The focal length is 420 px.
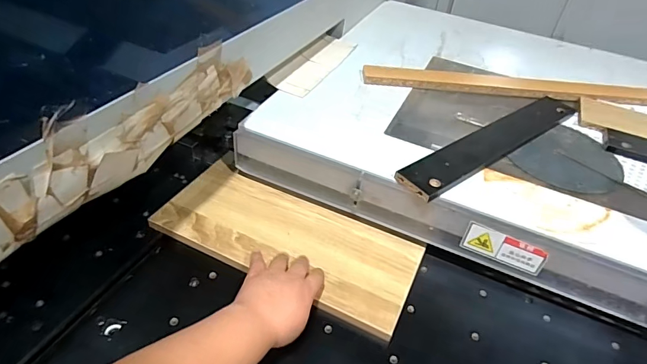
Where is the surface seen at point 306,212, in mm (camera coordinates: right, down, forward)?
(-26, 46, 631)

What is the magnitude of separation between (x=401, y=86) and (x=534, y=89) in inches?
9.74

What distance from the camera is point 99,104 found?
395mm

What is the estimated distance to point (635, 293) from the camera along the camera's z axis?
0.500 metres

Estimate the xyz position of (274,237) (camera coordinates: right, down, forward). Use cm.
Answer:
(-6.8, 7.8, 59.1)

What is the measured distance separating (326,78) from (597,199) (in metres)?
0.464

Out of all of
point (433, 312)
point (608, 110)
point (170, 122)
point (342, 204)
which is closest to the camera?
point (170, 122)

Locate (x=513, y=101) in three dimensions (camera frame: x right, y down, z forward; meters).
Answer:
(0.341, -0.145, 0.757)

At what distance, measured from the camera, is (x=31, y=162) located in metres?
0.350

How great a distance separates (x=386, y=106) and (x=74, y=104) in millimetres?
469

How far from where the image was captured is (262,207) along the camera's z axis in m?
0.634

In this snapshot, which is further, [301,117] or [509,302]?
[301,117]

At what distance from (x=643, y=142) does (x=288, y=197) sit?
572mm

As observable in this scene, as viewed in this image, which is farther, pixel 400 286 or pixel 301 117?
pixel 301 117

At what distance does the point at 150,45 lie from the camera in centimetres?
80.2

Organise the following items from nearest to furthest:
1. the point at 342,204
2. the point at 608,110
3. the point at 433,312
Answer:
the point at 433,312
the point at 342,204
the point at 608,110

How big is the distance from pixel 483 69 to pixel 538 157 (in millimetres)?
286

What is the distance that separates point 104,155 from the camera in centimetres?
41.1

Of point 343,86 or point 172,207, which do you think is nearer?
point 172,207

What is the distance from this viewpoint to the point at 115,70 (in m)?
0.643

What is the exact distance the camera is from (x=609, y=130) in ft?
2.269

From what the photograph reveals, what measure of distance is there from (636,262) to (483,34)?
653mm

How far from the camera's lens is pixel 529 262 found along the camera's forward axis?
1.752 feet
